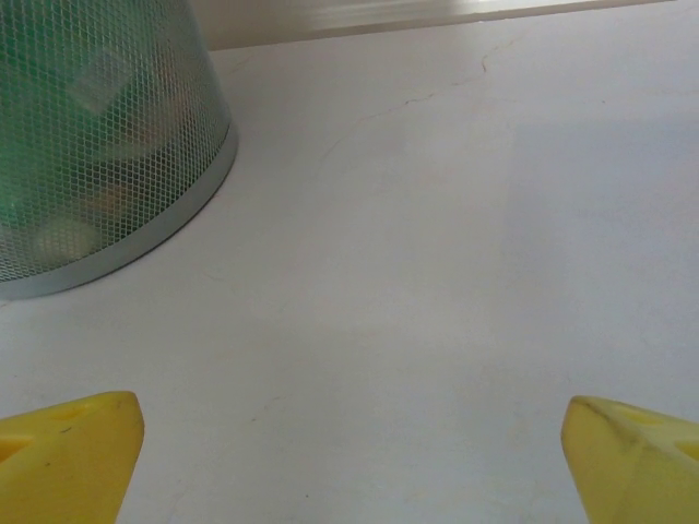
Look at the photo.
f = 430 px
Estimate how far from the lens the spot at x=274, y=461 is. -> Approximately 16.0 centimeters.
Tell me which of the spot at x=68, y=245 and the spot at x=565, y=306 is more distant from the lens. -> The spot at x=68, y=245 is deeper.
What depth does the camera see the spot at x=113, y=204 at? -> Looks like 21.3 centimeters.
